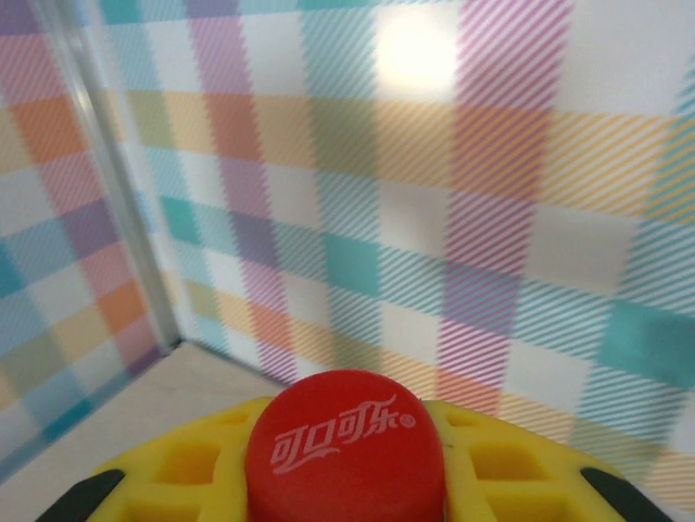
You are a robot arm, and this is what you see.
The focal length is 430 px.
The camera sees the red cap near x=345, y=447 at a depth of 71 mm.
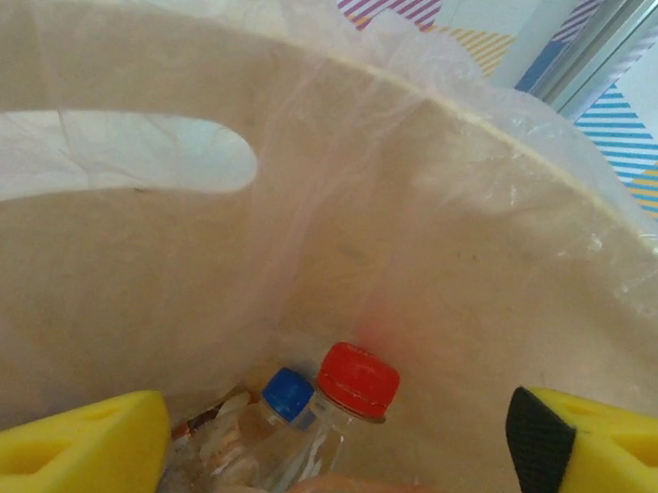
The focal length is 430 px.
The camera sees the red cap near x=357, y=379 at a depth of 157 mm.
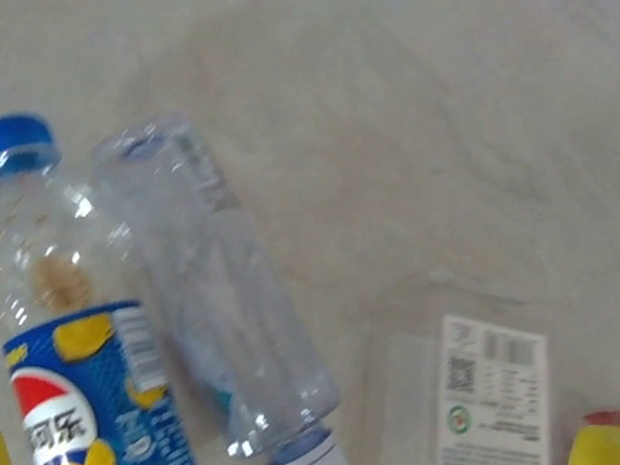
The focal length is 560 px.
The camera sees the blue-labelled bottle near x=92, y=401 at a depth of 196 mm.
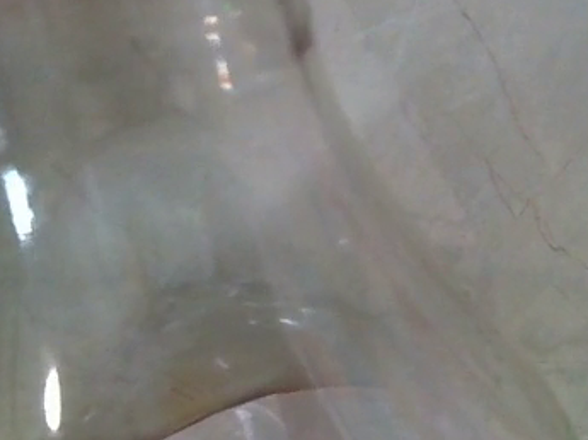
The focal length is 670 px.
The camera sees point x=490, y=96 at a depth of 89 mm.
